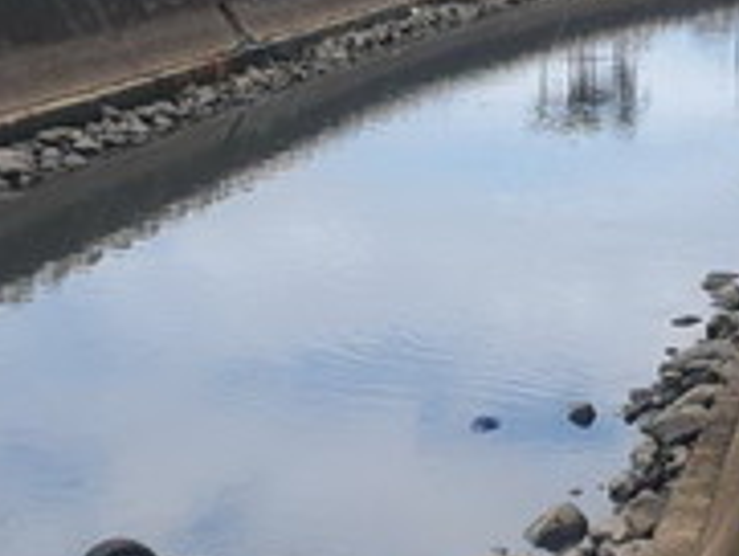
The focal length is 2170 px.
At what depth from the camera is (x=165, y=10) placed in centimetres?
3375

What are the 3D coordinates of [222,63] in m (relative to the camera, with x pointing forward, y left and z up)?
(33.89, 2.30, 3.34)

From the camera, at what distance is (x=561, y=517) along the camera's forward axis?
1286 centimetres

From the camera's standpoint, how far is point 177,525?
43.6ft

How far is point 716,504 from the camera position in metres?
11.2

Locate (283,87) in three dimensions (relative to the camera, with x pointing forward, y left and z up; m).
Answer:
(34.71, 1.38, 3.02)

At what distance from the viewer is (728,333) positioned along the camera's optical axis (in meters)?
17.4

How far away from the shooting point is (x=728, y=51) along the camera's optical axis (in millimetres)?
42188

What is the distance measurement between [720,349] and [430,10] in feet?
95.9

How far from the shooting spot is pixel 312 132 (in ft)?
101

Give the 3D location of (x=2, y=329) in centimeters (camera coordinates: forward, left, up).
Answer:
(1900, 325, -45)

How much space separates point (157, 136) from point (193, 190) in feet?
10.8

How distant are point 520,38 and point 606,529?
32132 mm

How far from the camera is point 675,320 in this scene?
762 inches

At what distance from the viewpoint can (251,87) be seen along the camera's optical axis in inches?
1330
